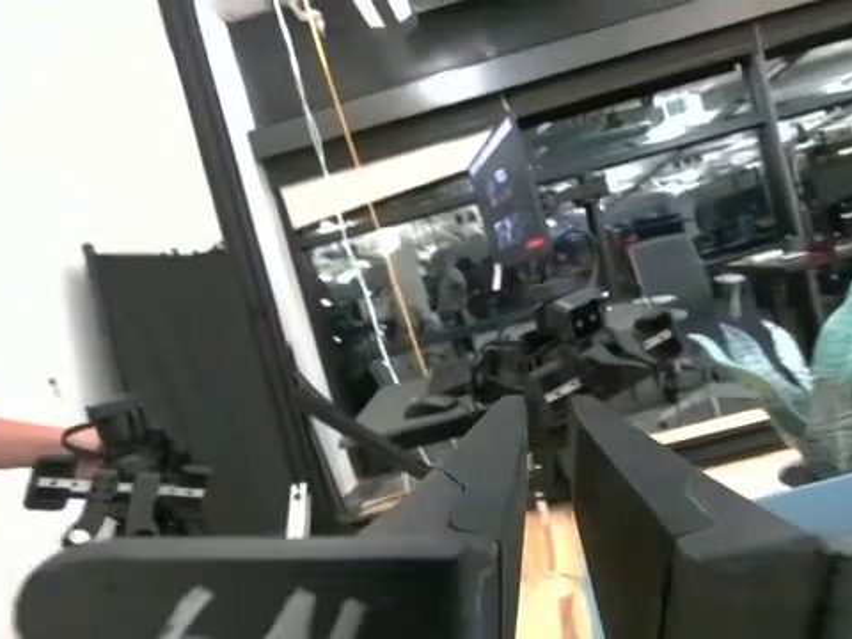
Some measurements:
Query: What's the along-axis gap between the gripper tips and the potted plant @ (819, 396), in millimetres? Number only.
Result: 326
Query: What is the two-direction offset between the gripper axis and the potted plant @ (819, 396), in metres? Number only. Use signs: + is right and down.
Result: [0.254, 0.169]
